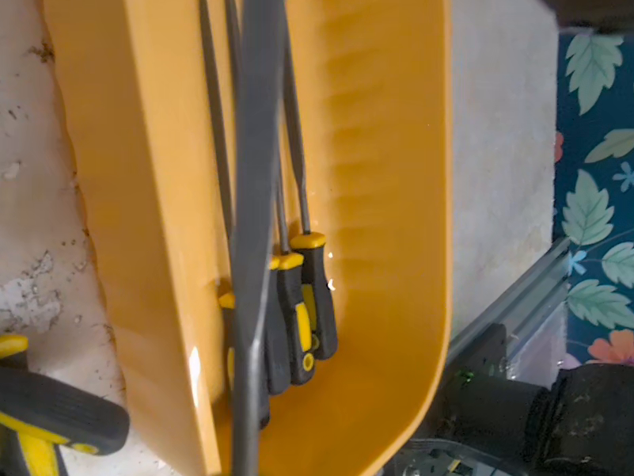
The distance between the lens and the point at (47, 367) is 6.8 in.
The point at (529, 114) sits 21.4 in from the camera.
The real-world distance between the point at (56, 405) and the point at (548, 319) is approximately 23.2 in.
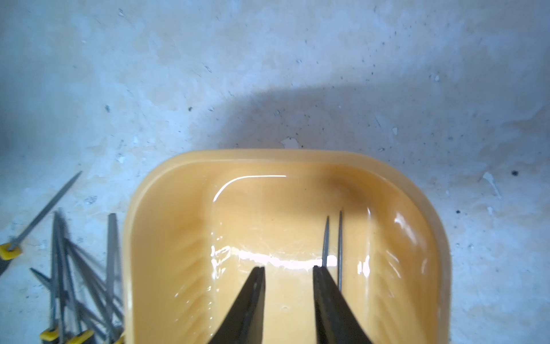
The distance between the lens and the point at (202, 143) is 6.6 in.
The point at (334, 272) sits 6.1 in from the camera.
The real-world distance between the point at (173, 224) and the point at (313, 314) is approximately 5.0 in.
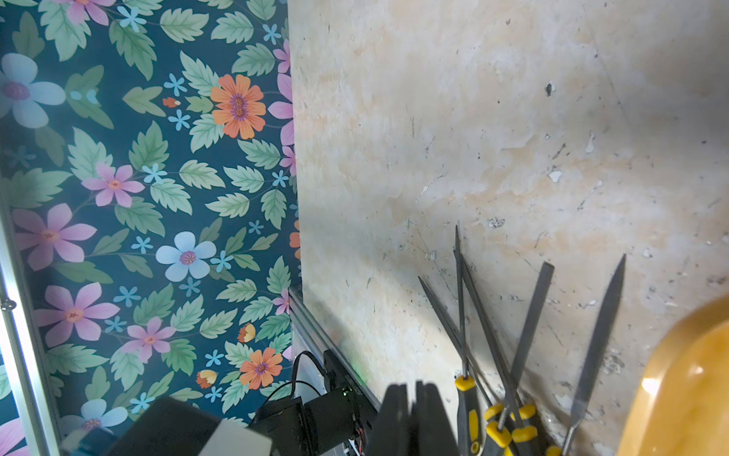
The distance between the lens and the point at (475, 52) is 8.4 in.
The point at (305, 434) sits 16.4 in from the camera.
The real-world distance between the point at (305, 434) and the point at (240, 143) is approximately 17.9 in.
